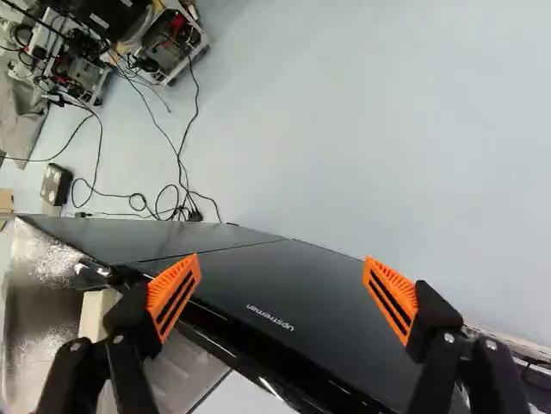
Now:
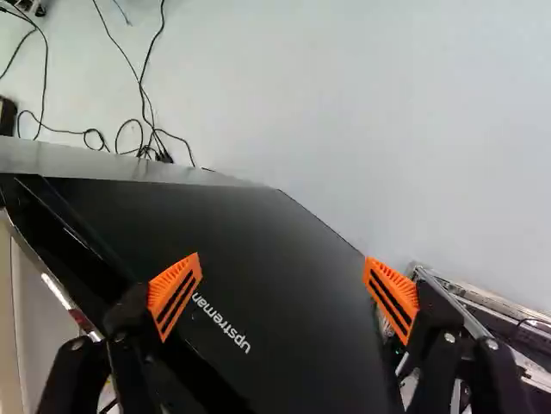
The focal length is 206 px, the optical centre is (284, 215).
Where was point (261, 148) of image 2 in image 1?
[277, 204]
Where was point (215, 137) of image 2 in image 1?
[238, 196]
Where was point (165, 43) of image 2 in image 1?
[200, 125]
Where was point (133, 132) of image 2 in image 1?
[170, 195]
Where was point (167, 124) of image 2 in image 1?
[199, 187]
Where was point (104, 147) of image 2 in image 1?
[146, 207]
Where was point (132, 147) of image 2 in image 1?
[169, 206]
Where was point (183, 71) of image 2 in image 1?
[213, 146]
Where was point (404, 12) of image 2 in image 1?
[388, 91]
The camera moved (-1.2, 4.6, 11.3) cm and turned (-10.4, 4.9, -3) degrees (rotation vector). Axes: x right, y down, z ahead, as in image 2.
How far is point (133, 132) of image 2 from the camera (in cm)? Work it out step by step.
In image 1: (170, 195)
Lens distortion: small
Corrected for the turn = (170, 195) rotated by (10.4, -4.9, 3) degrees = (143, 147)
Disparity in y = 147 − 132 = 15 px
Pixels from centre = 147 − 215 = -68 px
Depth = (focal length × move down − pixels from centre × move ahead) ÷ disparity = (206 × 4.6 − (-68) × 11.3) ÷ 15 = (947.6 − (-768.4)) ÷ 15 = 1716 ÷ 15 = 114.4 cm
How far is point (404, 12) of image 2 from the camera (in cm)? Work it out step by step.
In image 1: (388, 91)
Lens distortion: too large to triangulate
Estimated depth ≈ 71.4 cm
